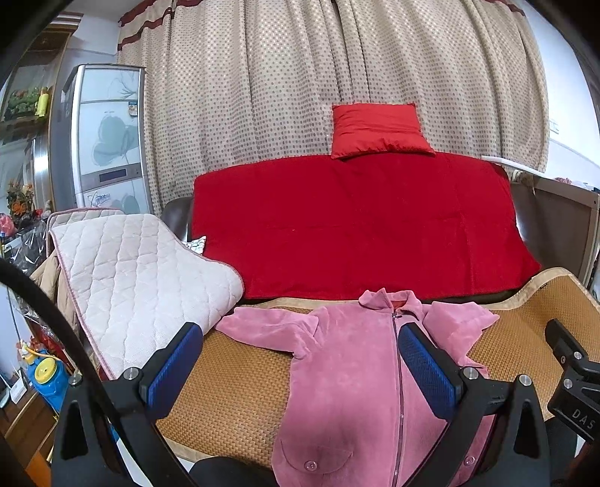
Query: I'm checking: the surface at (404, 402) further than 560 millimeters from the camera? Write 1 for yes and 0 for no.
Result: 0
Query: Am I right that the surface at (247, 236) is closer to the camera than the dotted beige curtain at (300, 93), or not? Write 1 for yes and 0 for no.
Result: 1
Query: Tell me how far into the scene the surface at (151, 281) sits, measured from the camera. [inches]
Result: 24.2
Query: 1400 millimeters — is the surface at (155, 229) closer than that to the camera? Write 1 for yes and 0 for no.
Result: 1
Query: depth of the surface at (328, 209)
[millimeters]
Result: 814
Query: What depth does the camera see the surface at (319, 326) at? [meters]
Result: 0.601
